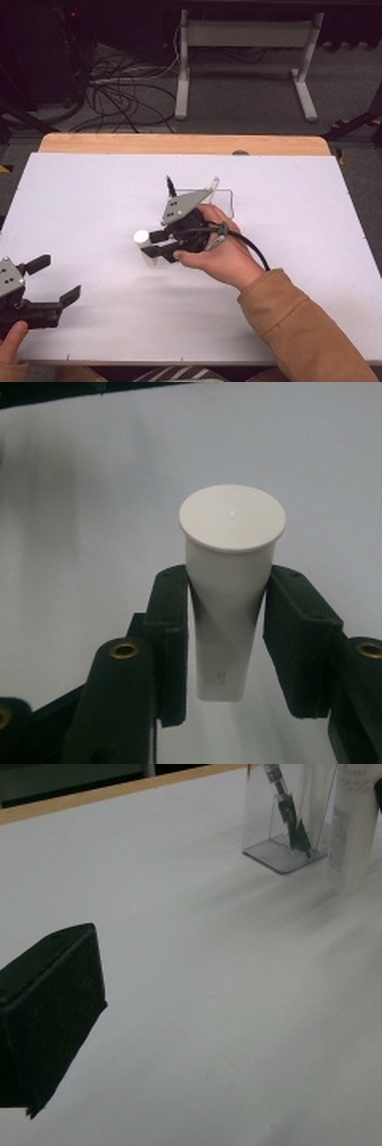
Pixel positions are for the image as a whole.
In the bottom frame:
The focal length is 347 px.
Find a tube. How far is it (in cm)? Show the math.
Pixel: (352, 828)
Edge pixels: (332, 823), (374, 828)
Size in pixels = sqrt((374 - 332)^2 + (828 - 823)^2) = 42 px
Actual size ≈ 2.4 cm
Distance from the camera = focal length * actual size / size in pixels = 347 * 2.4 / 42 = 19.8 cm
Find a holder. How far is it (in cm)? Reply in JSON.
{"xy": [284, 819], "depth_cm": 29.2}
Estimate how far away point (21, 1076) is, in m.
0.062
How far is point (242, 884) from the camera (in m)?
0.306
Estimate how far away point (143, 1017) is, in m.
0.200
